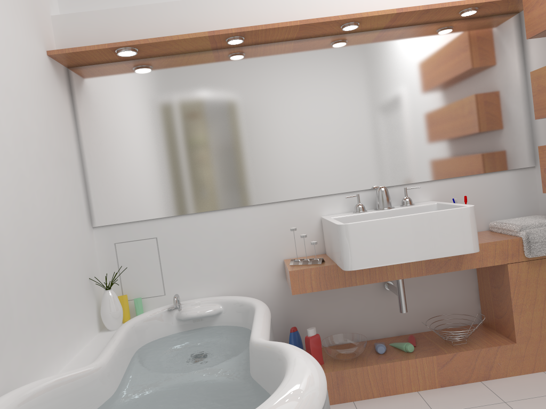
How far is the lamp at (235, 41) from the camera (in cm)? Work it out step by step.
Opposite edges: (226, 42), (244, 39)
Physical size: about 9.4 cm
Apparent size = sqrt((244 - 226)^2 + (42 - 39)^2) = 18 px
Focal length: about 470 px
Distance from the camera = focal length * physical size / apparent size = 470 * 9.4 / 18 = 245.4 cm
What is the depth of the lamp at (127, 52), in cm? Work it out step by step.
Opposite edges: (115, 52), (137, 52)
Physical size: about 11.3 cm
Apparent size = 137 - 115 = 22 px
Distance from the camera = focal length * physical size / apparent size = 470 * 11.3 / 22 = 241.4 cm
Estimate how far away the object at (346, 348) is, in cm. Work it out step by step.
Opposite edges: (321, 345), (366, 345)
Physical size: about 23.9 cm
Apparent size = 366 - 321 = 45 px
Distance from the camera = focal length * physical size / apparent size = 470 * 23.9 / 45 = 249.6 cm
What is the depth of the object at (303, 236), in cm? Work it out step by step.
Opposite edges: (295, 228), (295, 265)
Physical size: about 19.7 cm
Apparent size = 265 - 228 = 37 px
Distance from the camera = focal length * physical size / apparent size = 470 * 19.7 / 37 = 250.2 cm
